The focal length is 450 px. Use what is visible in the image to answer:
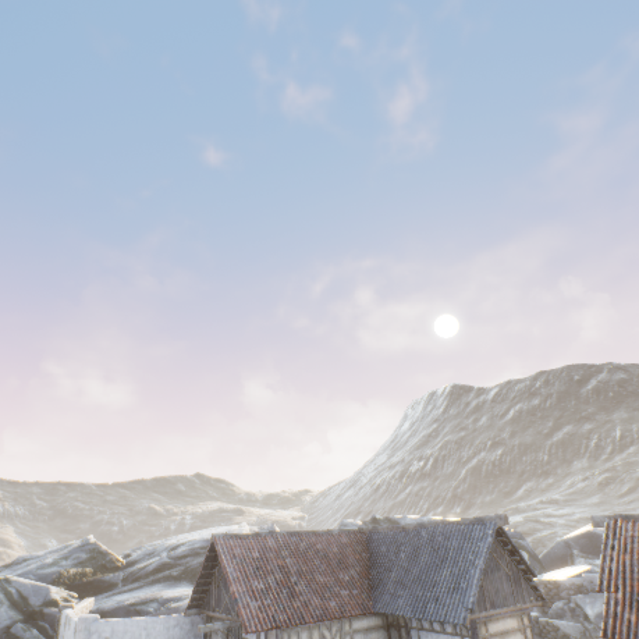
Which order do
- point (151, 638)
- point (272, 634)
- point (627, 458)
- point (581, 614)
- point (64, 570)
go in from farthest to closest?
point (627, 458) → point (64, 570) → point (581, 614) → point (151, 638) → point (272, 634)

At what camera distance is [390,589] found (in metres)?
16.5

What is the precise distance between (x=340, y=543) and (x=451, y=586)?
238 inches

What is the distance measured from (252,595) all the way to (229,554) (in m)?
1.92

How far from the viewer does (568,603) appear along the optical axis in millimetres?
23475

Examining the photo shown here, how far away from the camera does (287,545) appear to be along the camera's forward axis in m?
18.0

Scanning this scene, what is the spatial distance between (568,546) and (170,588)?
29.1 m

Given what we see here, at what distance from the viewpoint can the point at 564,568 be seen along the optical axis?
97.7 feet

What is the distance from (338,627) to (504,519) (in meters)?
7.13

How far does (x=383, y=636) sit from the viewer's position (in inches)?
635

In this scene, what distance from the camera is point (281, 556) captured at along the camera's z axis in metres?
17.2

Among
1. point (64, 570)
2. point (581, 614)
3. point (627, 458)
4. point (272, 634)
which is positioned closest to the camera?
point (272, 634)

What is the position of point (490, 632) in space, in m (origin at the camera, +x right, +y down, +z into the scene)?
(5.59, 10.47, 14.01)

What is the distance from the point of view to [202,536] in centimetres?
3448

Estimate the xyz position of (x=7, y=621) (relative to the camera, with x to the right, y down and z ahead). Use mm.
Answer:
(-16323, 15986, 21051)

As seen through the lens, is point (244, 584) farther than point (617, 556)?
Yes

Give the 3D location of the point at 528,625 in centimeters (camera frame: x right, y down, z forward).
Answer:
(729, 1094, 1504)

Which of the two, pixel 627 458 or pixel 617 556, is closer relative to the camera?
pixel 617 556

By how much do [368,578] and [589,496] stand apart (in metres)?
67.1

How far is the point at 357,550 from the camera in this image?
63.4 feet

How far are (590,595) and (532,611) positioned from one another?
156 inches

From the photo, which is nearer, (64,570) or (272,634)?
(272,634)

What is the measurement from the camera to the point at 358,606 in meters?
16.2
